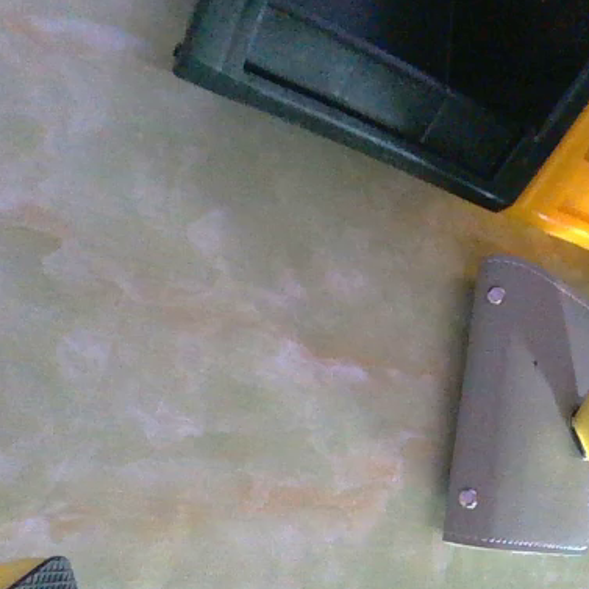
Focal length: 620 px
Prompt: Forward distance along the gripper's axis, fingertips to the holder @ x=519, y=410?
Response: 123 millimeters

Prompt: Measure the sideways offset of the holder @ x=519, y=410 from the jaws.
Response: 55 millimeters right

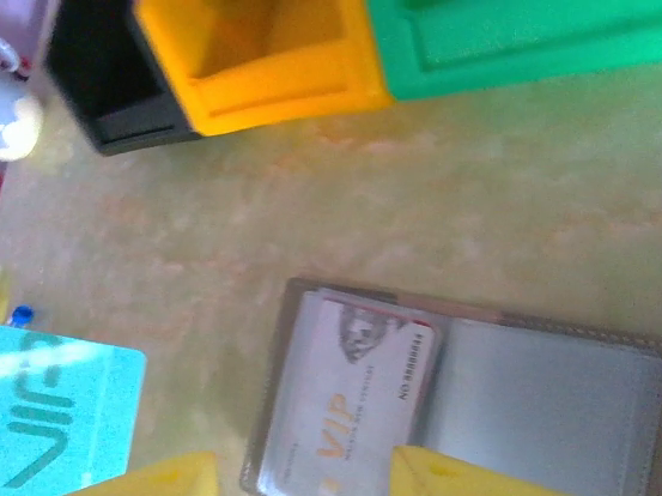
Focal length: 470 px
Prompt: Forward distance along the gripper's axis, fingertips to the holder @ x=556, y=395?
Response: 50 millimeters

Prompt: Measure the sideways offset of the white card @ x=352, y=407 from the jaws.
Response: 21 millimeters right

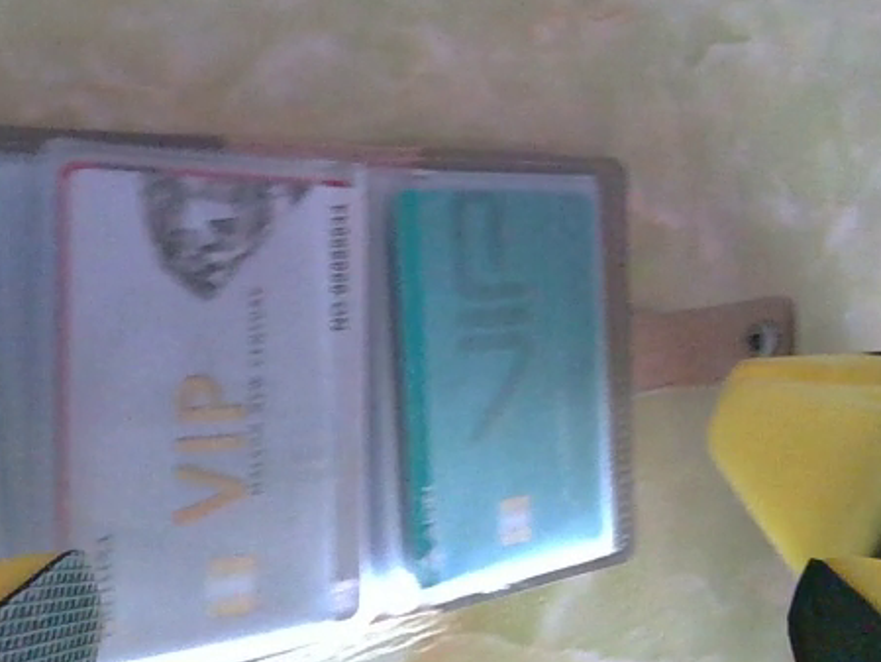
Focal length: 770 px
Prompt: Forward distance along the gripper's axis, fingertips to the teal card @ x=497, y=376?
Response: 77 millimeters

Prompt: Measure the sideways offset of the white VIP card @ x=205, y=405 from the jaws.
Response: 44 millimeters left

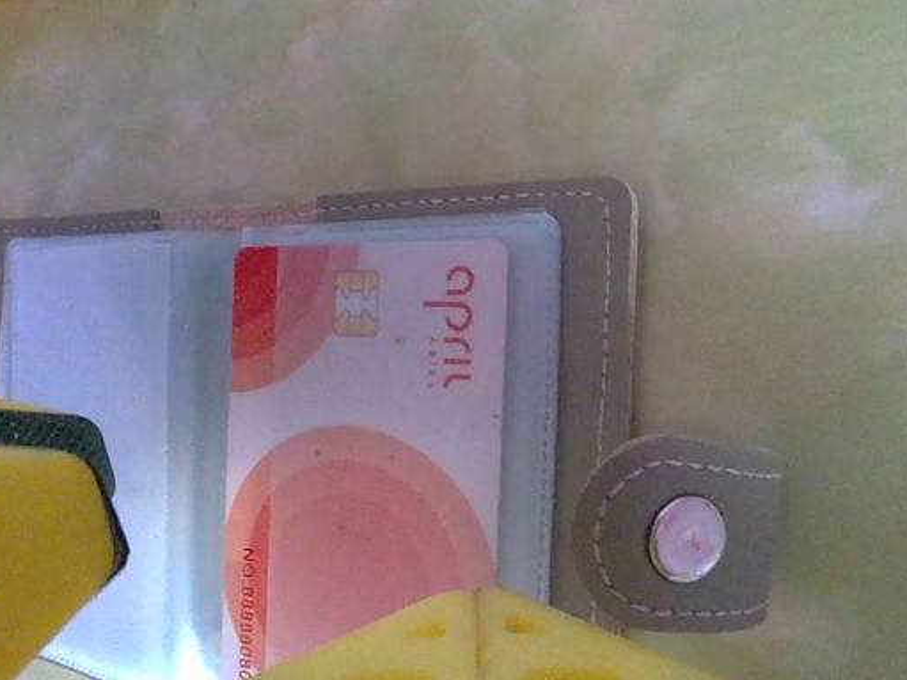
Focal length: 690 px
Prompt: Forward distance along the gripper's axis, fingertips to the holder @ x=89, y=336?
Response: 67 millimeters

Prompt: Measure the sideways offset of the snap strap @ x=682, y=540 from the jaws.
Response: 22 millimeters right

